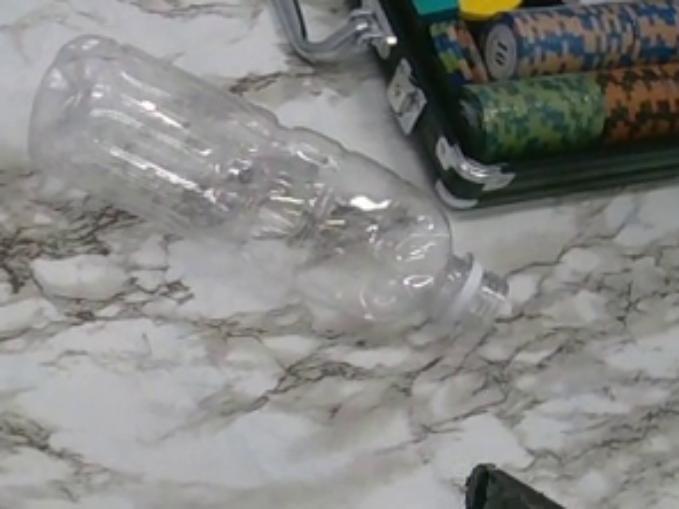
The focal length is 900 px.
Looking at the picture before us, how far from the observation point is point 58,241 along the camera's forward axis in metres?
0.388

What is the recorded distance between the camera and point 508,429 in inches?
15.68

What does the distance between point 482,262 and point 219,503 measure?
7.07 inches

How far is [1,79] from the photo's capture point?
42.7cm

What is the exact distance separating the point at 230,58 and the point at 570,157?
175mm

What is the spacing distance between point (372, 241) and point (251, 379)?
83 mm

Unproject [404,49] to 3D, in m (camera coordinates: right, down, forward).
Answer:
(0.030, -0.098, 0.458)

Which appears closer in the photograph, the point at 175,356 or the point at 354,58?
the point at 175,356

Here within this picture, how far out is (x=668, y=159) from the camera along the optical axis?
0.481 meters

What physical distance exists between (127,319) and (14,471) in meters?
0.081

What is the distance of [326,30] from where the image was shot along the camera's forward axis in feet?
1.644

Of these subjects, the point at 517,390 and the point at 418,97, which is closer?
the point at 517,390

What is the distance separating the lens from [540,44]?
47.1cm

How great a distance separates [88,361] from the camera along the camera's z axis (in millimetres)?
362

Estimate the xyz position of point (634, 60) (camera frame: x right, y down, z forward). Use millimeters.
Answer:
(151, -98, 498)

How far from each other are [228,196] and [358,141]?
95mm

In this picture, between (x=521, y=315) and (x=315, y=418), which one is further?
(x=521, y=315)

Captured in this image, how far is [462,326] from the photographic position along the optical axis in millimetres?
408

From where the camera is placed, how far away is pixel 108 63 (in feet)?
1.189

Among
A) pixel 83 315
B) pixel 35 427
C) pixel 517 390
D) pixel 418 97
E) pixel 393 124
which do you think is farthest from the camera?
pixel 393 124

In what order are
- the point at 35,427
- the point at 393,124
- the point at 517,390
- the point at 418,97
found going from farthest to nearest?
the point at 393,124
the point at 418,97
the point at 517,390
the point at 35,427

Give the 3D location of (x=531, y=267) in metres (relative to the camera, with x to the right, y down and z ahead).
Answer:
(0.092, 0.007, 0.451)
